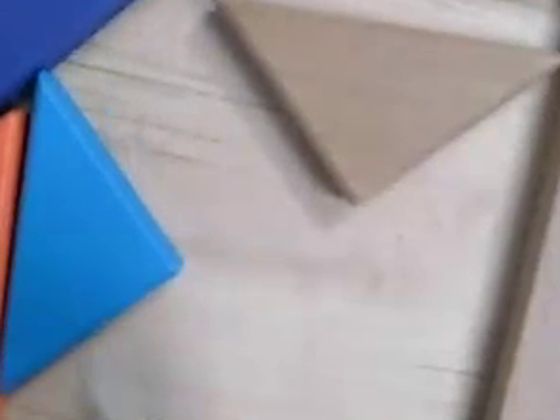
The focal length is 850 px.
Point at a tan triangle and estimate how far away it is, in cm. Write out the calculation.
Position in the image: (375, 93)
Edges: (364, 199), (394, 25)
Size in pixels = √((394 − 364)² + (199 − 25)²) = 177 px
Actual size ≈ 2.5 cm
Depth = focal length × actual size / size in pixels = 850 × 2.5 / 177 = 12.0 cm
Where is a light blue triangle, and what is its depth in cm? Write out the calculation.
Position in the image: (89, 254)
Edges: (15, 231), (176, 252)
Size in pixels = √((176 − 15)² + (252 − 231)²) = 162 px
Actual size ≈ 2.5 cm
Depth = focal length × actual size / size in pixels = 850 × 2.5 / 162 = 13.1 cm
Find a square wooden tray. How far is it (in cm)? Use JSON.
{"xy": [388, 345], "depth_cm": 13.5}
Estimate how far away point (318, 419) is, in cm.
13.8
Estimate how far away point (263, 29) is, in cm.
12.4
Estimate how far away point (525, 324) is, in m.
0.131
